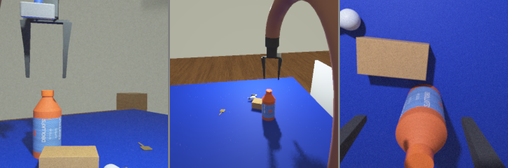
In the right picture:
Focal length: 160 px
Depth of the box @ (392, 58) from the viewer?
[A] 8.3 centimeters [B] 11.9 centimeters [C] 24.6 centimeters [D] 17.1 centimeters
C
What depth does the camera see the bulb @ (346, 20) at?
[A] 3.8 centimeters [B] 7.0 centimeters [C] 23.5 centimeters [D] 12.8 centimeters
C
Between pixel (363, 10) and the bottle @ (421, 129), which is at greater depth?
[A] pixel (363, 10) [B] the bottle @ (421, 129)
A
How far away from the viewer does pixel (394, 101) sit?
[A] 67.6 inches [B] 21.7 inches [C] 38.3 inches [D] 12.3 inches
D
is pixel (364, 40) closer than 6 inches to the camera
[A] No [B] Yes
A
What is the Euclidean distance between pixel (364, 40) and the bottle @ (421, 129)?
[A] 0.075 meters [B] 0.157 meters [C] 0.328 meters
B
